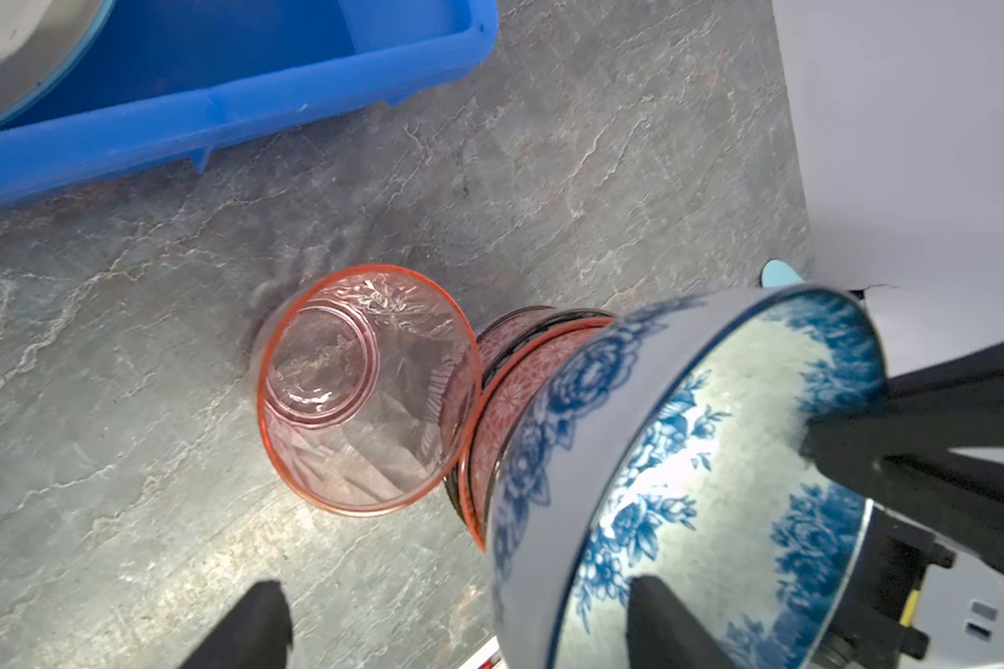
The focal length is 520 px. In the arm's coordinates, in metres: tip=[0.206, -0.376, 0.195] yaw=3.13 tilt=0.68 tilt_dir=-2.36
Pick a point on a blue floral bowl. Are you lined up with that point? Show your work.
Blue floral bowl: at (655, 476)
Going straight down, the gripper lands at: (254, 430)
Offset right in the image ≈ 0.088 m
Offset up in the image ≈ 0.006 m (as if seen from straight overhead; perspective puts the point's pixel below the landing spot)
Image right, in the arm's axes = (cos(yaw), sin(yaw)) = (cos(3.13), sin(3.13)) = (-1.000, 0.012)
Image up, in the arm's axes = (-sin(yaw), cos(yaw)) = (-0.012, -1.000)
Move = offset right × image right + offset up × image up = 0.088 × (-1.000, 0.012) + 0.006 × (-0.012, -1.000) = (-0.088, -0.005) m
Goal = tip + move = (0.206, -0.376) + (-0.088, -0.005) = (0.118, -0.381) m
Distance to move = √((-0.088)² + (-0.005)²) = 0.088 m
Lined up (within 0.02 m)? 0.088 ≥ 0.02, so no
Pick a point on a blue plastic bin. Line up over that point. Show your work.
Blue plastic bin: at (308, 0)
Going straight down, the gripper lands at: (254, 430)
Offset right in the image ≈ 0.022 m
Offset up in the image ≈ 0.192 m
Image right, in the arm's axes = (cos(yaw), sin(yaw)) = (cos(3.13), sin(3.13)) = (-1.000, 0.012)
Image up, in the arm's axes = (-sin(yaw), cos(yaw)) = (-0.012, -1.000)
Move = offset right × image right + offset up × image up = 0.022 × (-1.000, 0.012) + 0.192 × (-0.012, -1.000) = (-0.024, -0.192) m
Goal = tip + move = (0.206, -0.376) + (-0.024, -0.192) = (0.182, -0.568) m
Distance to move = √((-0.024)² + (-0.192)²) = 0.193 m
Already lined up (within 0.02 m)? 0.193 ≥ 0.02, so no
